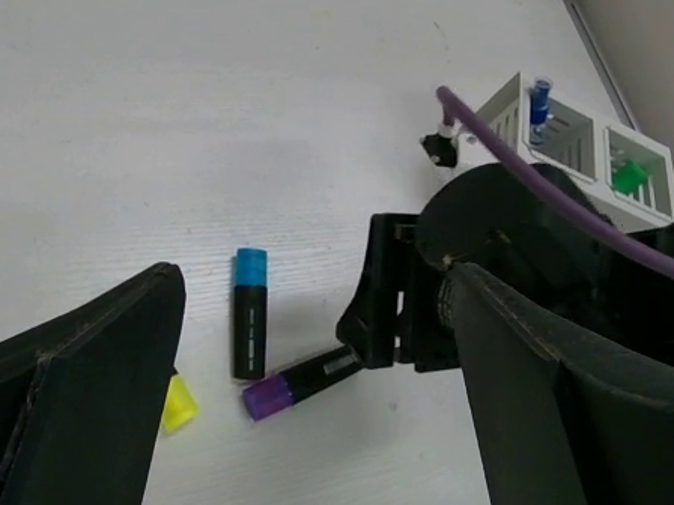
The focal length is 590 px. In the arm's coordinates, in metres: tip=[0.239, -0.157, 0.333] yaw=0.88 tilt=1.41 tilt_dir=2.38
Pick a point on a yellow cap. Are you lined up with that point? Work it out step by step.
Yellow cap: at (181, 408)
Going straight down, the gripper lands at: (149, 439)
Gap right in the image ≈ 0.017 m
Gap up in the image ≈ 0.020 m
Image right, in the arm's axes = (cos(yaw), sin(yaw)) = (cos(0.88), sin(0.88)) = (0.637, 0.771)
Image up, in the arm's axes = (-sin(yaw), cos(yaw)) = (-0.771, 0.637)
Move = gap right · image right + gap up · image up = 0.017 · (0.637, 0.771) + 0.020 · (-0.771, 0.637) = (-0.005, 0.026) m
Target = tip + move = (0.239, -0.157) + (-0.005, 0.026) = (0.234, -0.131) m
Distance to move = √((-0.005)² + 0.026²) = 0.026 m
Lined up (within 0.02 m)? 0.026 ≥ 0.02, so no
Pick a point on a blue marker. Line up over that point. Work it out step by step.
Blue marker: at (251, 260)
Going straight down, the gripper lands at: (149, 439)
Gap right in the image ≈ 0.060 m
Gap up in the image ≈ 0.138 m
Image right, in the arm's axes = (cos(yaw), sin(yaw)) = (cos(0.88), sin(0.88)) = (0.637, 0.771)
Image up, in the arm's axes = (-sin(yaw), cos(yaw)) = (-0.771, 0.637)
Move = gap right · image right + gap up · image up = 0.060 · (0.637, 0.771) + 0.138 · (-0.771, 0.637) = (-0.068, 0.134) m
Target = tip + move = (0.239, -0.157) + (-0.068, 0.134) = (0.171, -0.023) m
Distance to move = √((-0.068)² + 0.134²) = 0.150 m
Already lined up (within 0.02 m)? 0.150 ≥ 0.02, so no
